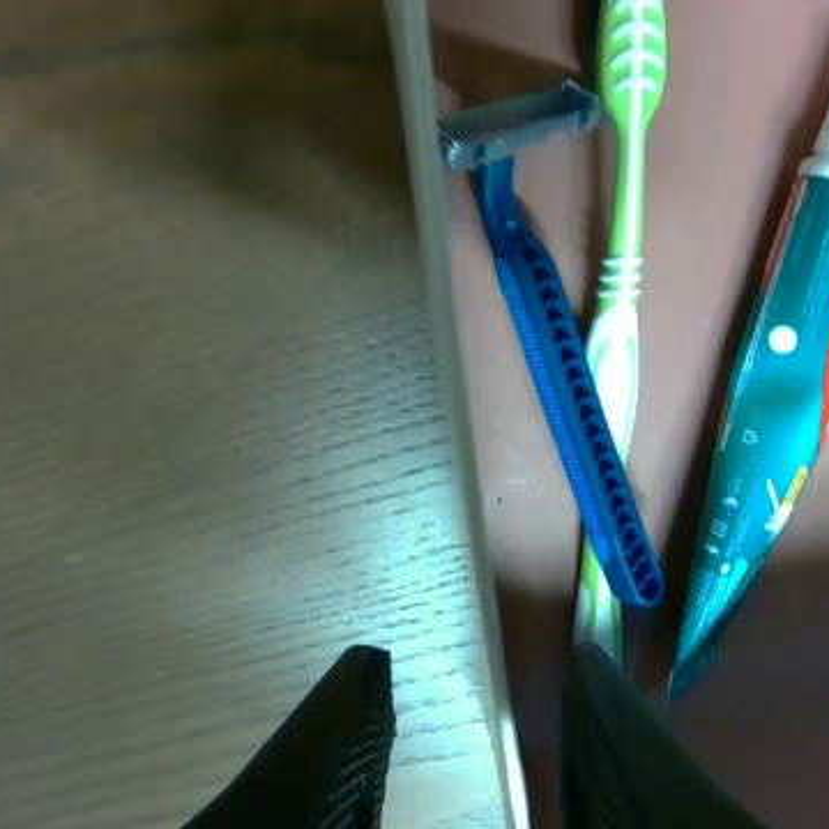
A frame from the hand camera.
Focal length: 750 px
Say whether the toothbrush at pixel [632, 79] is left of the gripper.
nope
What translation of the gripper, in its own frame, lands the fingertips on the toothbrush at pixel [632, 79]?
right by 3.3 cm, up by 6.7 cm and forward by 8.2 cm
